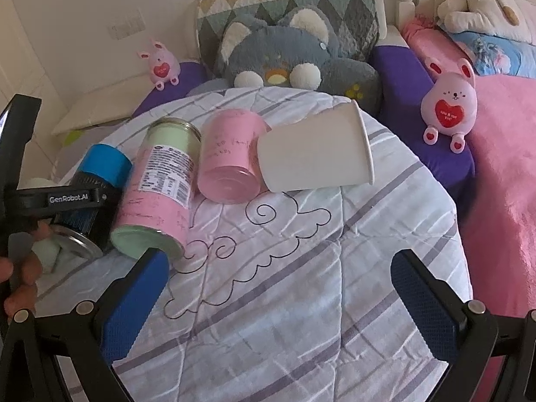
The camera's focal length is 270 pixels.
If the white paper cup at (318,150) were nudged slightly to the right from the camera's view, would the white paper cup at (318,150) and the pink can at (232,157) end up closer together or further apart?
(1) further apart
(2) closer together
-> 1
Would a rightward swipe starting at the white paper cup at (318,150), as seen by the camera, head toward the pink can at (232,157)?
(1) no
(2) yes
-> 1
